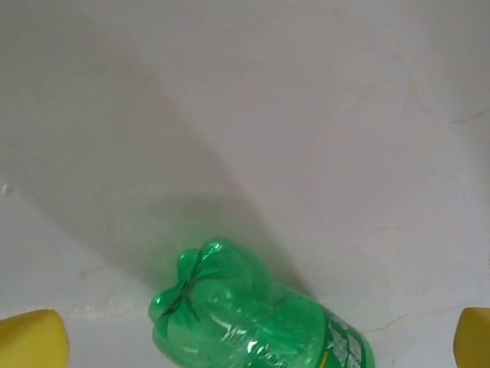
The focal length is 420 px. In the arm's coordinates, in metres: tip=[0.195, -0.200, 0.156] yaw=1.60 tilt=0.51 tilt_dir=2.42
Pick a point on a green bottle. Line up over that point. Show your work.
Green bottle: at (263, 341)
Where the gripper would land: (164, 221)
Gap right in the image ≈ 0.035 m
Gap up in the image ≈ -0.048 m
Image right, in the arm's axes = (cos(yaw), sin(yaw)) = (cos(1.60), sin(1.60)) = (-0.029, 1.000)
Image up, in the arm's axes = (-sin(yaw), cos(yaw)) = (-1.000, -0.029)
Move = gap right × image right + gap up × image up = 0.035 × (-0.029, 1.000) + (-0.048) × (-1.000, -0.029) = (0.047, 0.036) m
Target = tip + move = (0.195, -0.200) + (0.047, 0.036) = (0.242, -0.164) m
Length of the move = √(0.047² + 0.036²) = 0.059 m
Lined up before the move (within 0.02 m)? 0.059 ≥ 0.02, so no
